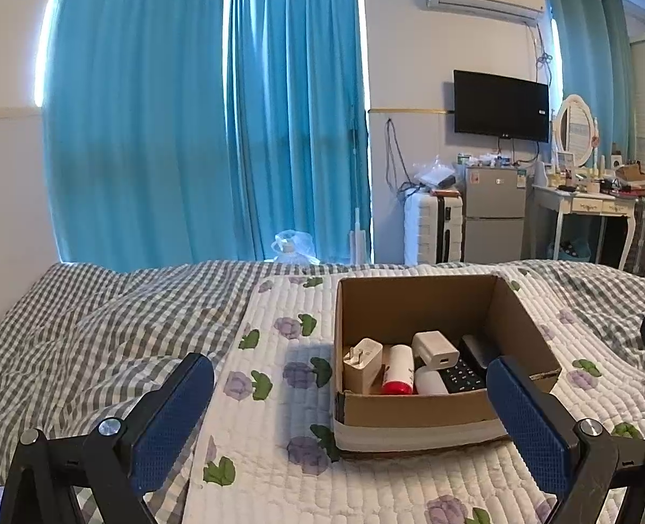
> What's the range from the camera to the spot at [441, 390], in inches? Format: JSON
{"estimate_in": 13.3}
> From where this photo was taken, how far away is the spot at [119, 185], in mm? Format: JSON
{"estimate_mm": 1060}
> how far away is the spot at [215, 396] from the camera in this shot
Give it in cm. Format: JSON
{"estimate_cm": 31.8}
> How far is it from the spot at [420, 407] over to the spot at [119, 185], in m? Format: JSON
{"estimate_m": 1.246}
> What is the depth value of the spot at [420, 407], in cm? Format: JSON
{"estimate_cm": 24.5}
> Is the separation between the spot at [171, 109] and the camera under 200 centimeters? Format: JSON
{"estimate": true}
